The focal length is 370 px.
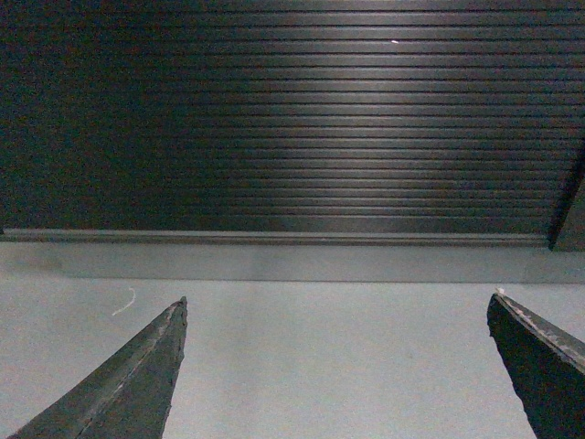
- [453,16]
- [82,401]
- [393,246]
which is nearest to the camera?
[82,401]

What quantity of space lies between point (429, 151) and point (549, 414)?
0.733 meters

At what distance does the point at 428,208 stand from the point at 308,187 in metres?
0.270

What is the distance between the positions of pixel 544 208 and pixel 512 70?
31.7cm

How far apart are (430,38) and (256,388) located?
0.726 m

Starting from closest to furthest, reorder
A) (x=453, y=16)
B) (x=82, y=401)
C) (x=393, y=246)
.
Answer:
(x=82, y=401) → (x=453, y=16) → (x=393, y=246)

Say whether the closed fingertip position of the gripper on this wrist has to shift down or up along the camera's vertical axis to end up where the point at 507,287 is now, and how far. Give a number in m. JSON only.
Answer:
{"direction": "down", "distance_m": 0.136}

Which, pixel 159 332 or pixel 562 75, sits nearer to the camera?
pixel 159 332

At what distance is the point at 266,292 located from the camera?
945 millimetres

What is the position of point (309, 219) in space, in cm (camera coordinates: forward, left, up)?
(84.0, -1.7, 1.5)

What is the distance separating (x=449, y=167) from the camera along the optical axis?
765mm

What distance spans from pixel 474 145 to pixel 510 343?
2.439 feet

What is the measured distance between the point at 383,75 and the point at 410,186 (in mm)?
238

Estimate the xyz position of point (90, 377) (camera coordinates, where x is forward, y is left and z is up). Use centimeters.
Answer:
(7.3, 4.3, -3.0)

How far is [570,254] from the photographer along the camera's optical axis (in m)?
0.886

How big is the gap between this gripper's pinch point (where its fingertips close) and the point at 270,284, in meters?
0.885

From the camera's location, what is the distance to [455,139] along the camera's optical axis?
2.420 feet

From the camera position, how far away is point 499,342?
9.1cm

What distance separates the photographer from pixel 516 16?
0.631 meters

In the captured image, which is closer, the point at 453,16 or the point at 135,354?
the point at 135,354

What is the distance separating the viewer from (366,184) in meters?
0.791

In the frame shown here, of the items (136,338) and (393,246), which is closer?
(136,338)

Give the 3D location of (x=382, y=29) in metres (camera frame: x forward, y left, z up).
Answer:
(0.648, -0.143, 0.350)

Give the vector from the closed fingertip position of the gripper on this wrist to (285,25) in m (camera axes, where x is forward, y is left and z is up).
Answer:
(0.545, 0.038, 0.380)

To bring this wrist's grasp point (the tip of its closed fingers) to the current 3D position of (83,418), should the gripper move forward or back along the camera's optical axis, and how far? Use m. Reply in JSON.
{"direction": "back", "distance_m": 0.038}

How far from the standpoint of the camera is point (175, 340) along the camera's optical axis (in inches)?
3.57

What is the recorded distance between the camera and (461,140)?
2.416ft
